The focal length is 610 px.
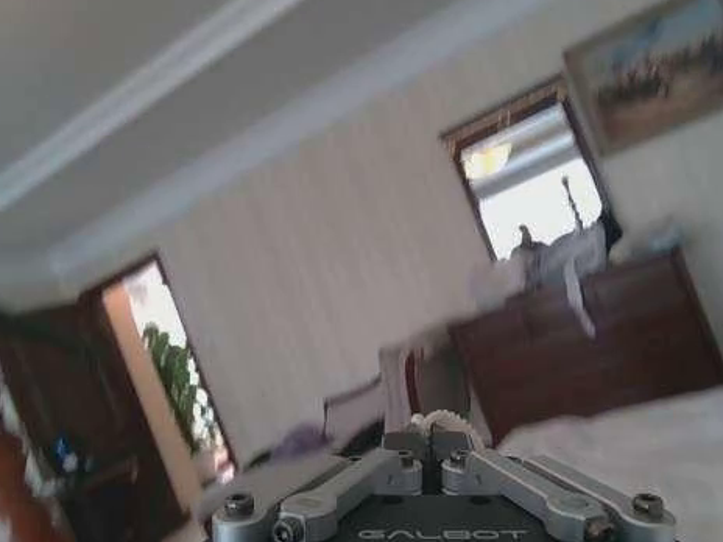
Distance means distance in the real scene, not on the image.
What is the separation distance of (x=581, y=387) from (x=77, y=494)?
2.621m

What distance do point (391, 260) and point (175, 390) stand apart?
2.771m

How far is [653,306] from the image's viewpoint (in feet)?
8.931

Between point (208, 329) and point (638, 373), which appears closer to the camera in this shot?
point (638, 373)

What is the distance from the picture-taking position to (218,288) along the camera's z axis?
449.5 centimetres

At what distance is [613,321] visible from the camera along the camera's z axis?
281.0cm

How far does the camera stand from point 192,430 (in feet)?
19.274

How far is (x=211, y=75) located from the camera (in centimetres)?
318.4

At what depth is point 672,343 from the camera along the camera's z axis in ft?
8.859

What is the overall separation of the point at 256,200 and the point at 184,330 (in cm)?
121.0

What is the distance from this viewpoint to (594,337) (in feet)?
9.338

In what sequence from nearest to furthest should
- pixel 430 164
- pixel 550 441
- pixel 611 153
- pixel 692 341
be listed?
pixel 550 441, pixel 692 341, pixel 611 153, pixel 430 164

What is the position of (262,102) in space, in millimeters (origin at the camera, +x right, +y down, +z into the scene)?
(-594, -1019, 3771)

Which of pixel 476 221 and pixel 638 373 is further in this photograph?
pixel 476 221

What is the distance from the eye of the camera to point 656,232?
2721 mm

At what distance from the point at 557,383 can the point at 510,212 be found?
40.03 inches

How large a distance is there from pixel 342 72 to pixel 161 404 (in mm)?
3318

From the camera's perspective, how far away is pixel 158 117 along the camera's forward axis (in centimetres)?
342.5

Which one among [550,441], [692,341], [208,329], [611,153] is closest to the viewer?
[550,441]

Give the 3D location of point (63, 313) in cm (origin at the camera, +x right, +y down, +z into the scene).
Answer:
(-235.0, 34.3, 489.9)

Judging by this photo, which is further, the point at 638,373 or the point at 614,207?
the point at 614,207

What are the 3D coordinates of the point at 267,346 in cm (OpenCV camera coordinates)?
(-66.4, 53.9, 434.5)

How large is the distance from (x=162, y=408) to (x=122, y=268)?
1332 millimetres
